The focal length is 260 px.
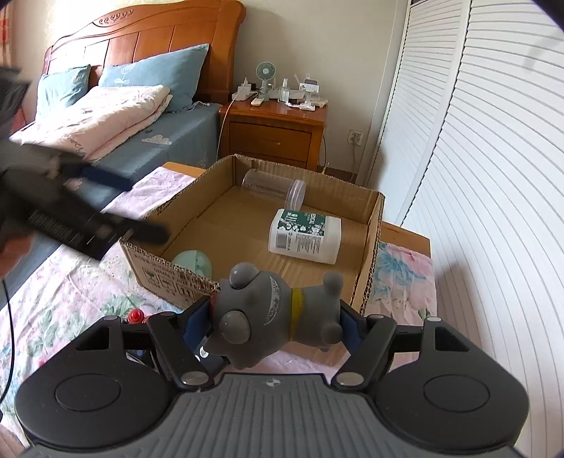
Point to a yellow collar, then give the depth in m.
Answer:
(296, 314), 0.112 m

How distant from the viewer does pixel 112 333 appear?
0.229ft

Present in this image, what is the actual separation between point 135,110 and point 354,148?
3.853 ft

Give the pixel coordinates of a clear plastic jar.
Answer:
(273, 189)

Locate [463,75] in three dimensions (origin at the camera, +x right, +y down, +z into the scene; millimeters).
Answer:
(446, -390, 404)

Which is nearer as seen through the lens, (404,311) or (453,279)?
(404,311)

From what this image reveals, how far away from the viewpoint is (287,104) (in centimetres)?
113.1

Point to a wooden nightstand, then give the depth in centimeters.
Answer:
[275,130], 107.4 centimeters

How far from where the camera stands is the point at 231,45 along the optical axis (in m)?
1.02

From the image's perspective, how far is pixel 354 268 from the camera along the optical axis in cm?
32.0

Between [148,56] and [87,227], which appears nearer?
[87,227]

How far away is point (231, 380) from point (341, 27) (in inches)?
59.06

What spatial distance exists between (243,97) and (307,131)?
384mm

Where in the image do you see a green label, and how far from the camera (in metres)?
(304, 234), 0.297 metres

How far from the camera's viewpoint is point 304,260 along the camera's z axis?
321 millimetres

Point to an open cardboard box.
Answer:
(369,261)

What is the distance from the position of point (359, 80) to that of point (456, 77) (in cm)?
85.7

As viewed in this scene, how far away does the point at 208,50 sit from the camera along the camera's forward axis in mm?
1030

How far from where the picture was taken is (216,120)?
1.10 meters

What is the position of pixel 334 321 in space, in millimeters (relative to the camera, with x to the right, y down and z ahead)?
(27, 36, 112)

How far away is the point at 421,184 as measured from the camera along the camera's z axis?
0.66 metres

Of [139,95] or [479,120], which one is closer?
[479,120]
